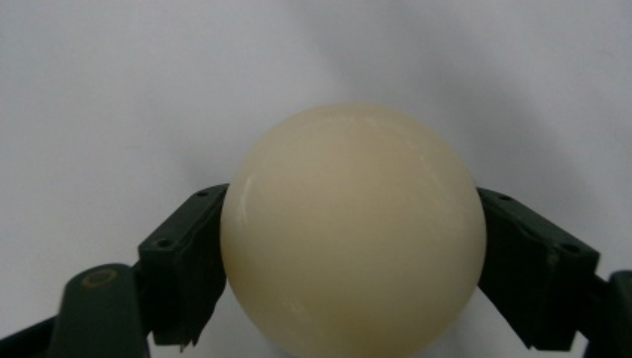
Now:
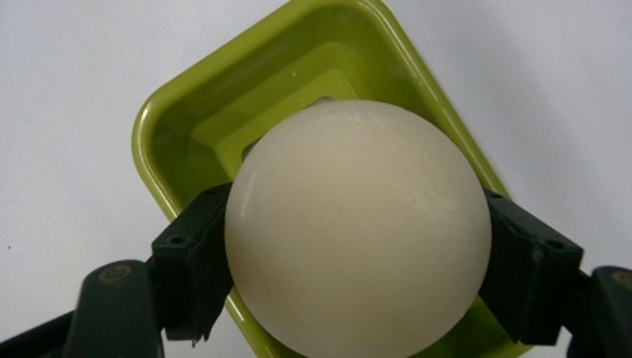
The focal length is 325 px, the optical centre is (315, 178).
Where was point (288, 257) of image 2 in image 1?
moved
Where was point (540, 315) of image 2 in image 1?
on the gripper
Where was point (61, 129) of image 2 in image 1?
out of view
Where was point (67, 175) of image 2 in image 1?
out of view
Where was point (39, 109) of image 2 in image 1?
out of view
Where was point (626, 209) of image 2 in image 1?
out of view
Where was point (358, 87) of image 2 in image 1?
out of view
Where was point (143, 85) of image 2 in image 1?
out of view
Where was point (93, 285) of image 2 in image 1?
on the gripper
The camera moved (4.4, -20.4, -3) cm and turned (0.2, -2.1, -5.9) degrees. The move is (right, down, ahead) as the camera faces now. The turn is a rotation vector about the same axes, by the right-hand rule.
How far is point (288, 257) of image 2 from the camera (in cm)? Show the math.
In image 1: it moved, so can't triangulate
Estimated depth ~ 7.3 cm
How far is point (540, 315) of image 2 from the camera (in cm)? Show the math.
In image 1: it moves with the camera, so can't triangulate
Estimated depth ~ 6.7 cm
